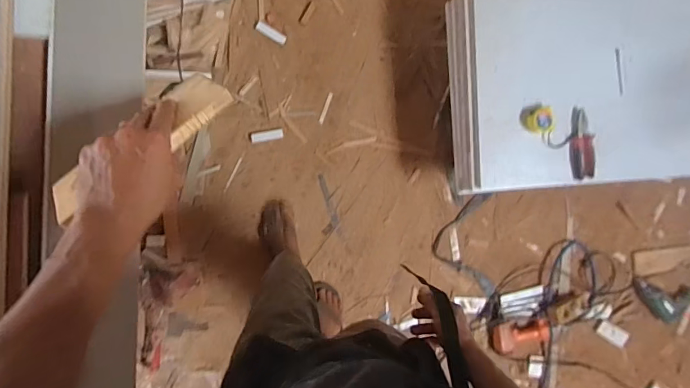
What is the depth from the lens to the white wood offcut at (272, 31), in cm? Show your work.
Opposite edges: (256, 23), (285, 43)
Actual size across the view ≈ 11.4 cm
Size in the image = sqrt((285 - 256)^2 + (43 - 23)^2) = 35 px
Focal length ≈ 420 px
Depth = focal length * actual size / size in the image = 420 * 11.4 / 35 = 136.8 cm
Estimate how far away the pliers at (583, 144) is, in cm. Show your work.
Opposite edges: (579, 107), (583, 180)
Actual size across the view ≈ 20.4 cm
Size in the image = sqrt((583 - 579)^2 + (180 - 107)^2) = 73 px
Depth = focal length * actual size / size in the image = 420 * 20.4 / 73 = 117.4 cm
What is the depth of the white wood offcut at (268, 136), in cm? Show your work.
Opposite edges: (249, 138), (284, 133)
Actual size across the view ≈ 11.2 cm
Size in the image = sqrt((284 - 249)^2 + (138 - 133)^2) = 35 px
Depth = focal length * actual size / size in the image = 420 * 11.2 / 35 = 134.4 cm
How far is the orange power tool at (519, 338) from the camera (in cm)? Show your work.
Opposite edges: (489, 342), (550, 336)
Actual size across the view ≈ 21.0 cm
Size in the image = sqrt((550 - 489)^2 + (342 - 336)^2) = 61 px
Depth = focal length * actual size / size in the image = 420 * 21.0 / 61 = 144.6 cm
